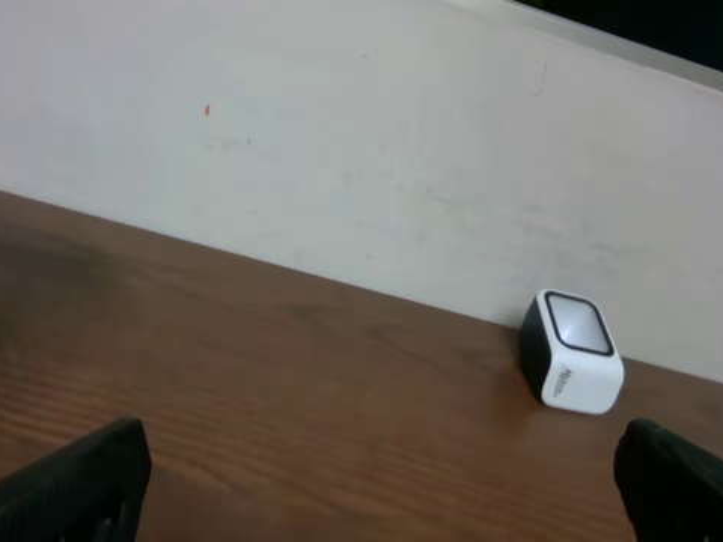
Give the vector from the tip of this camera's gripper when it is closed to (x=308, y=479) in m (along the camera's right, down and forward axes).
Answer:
(-0.041, 0.115, 0.254)

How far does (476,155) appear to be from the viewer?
21.90 inches

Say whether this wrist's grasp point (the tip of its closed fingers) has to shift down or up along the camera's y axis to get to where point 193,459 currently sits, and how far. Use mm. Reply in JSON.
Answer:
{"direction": "down", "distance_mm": 96}

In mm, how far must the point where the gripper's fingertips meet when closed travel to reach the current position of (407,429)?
345

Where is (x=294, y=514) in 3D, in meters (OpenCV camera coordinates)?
(-0.044, 0.160, 0.322)

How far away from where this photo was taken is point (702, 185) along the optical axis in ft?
1.826

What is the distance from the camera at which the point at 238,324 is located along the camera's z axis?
0.494m

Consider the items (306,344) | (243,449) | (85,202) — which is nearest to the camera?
(243,449)

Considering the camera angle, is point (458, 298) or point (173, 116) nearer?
point (173, 116)

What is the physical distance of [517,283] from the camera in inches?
24.43

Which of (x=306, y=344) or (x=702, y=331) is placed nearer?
(x=306, y=344)

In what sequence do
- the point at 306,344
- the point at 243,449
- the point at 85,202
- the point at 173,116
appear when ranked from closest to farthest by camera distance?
the point at 243,449, the point at 306,344, the point at 173,116, the point at 85,202

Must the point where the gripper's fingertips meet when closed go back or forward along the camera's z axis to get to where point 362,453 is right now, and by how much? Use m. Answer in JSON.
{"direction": "forward", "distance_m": 0.289}

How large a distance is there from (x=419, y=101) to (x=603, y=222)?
266 mm

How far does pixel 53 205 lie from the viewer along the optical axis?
611 mm

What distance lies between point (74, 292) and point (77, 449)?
1.479 feet

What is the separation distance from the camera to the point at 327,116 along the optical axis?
1.802 ft

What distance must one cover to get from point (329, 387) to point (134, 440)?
359mm

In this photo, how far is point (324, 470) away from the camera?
36.0 centimetres

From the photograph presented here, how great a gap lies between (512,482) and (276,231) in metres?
0.383

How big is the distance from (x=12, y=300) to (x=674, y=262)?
2.361ft

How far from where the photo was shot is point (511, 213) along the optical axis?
58.2cm

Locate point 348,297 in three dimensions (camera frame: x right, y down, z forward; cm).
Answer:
(-1.5, 3.3, 60.9)

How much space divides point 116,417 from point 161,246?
28.5 centimetres

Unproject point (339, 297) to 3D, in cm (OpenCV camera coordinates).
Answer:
(-2.6, 3.2, 60.2)

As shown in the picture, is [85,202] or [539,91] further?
[85,202]

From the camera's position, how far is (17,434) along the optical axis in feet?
1.054
